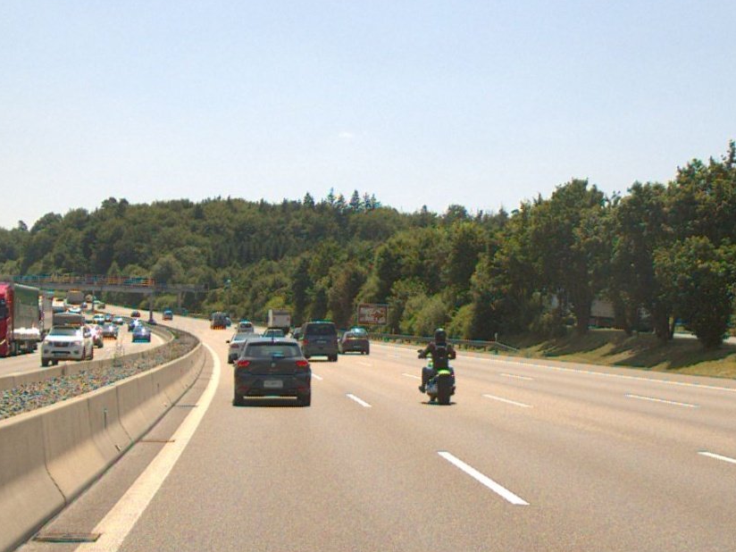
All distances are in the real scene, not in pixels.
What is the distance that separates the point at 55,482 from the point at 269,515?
6.46 feet

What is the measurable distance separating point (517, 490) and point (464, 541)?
12.1 feet

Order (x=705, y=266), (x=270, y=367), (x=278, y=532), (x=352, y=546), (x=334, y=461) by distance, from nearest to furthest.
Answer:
1. (x=352, y=546)
2. (x=278, y=532)
3. (x=334, y=461)
4. (x=270, y=367)
5. (x=705, y=266)

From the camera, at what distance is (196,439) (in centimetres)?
2129

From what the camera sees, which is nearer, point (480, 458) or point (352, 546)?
point (352, 546)

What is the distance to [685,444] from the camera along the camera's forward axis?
2051 centimetres

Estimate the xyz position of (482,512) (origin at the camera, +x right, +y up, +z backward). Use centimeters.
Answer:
(101, -198, -1267)

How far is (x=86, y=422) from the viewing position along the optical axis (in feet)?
51.4

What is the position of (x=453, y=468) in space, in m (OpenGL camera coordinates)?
(1.00, -2.16, -16.93)

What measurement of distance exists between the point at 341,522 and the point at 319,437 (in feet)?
32.3

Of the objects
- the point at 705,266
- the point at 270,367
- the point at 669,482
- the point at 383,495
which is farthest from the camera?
the point at 705,266

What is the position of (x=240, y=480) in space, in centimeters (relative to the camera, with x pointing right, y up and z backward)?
(-135, -207, -1517)

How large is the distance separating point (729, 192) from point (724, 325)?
25.9 feet

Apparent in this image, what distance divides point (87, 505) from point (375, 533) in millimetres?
3100

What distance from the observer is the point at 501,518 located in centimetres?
1231

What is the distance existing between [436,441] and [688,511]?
27.4ft

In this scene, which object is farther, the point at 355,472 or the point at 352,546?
the point at 355,472

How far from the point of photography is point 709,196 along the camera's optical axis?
8031cm

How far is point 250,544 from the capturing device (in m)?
10.7

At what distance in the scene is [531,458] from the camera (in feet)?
60.1

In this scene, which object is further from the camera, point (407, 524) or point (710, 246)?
point (710, 246)

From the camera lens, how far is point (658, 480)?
50.9 ft

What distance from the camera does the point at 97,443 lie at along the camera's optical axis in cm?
1641
